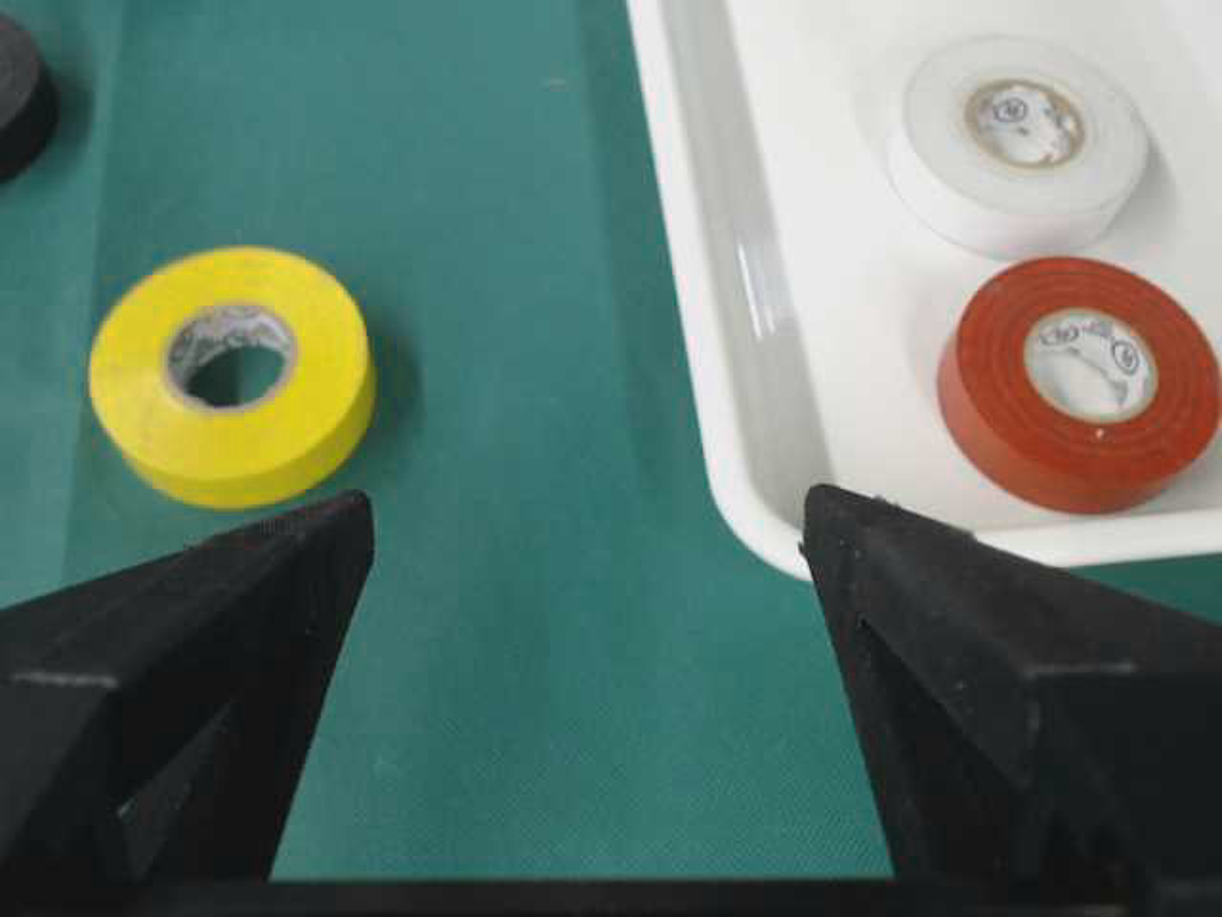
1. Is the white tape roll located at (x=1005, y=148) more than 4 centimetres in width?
Yes.
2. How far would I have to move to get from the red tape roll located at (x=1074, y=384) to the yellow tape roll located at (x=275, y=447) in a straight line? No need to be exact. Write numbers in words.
Twenty-two centimetres.
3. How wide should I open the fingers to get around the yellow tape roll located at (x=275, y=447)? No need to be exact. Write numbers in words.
Seven centimetres.
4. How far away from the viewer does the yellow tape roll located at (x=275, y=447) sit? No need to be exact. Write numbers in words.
Thirty-two centimetres.
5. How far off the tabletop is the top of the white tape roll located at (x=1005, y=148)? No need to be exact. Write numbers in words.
Two centimetres.
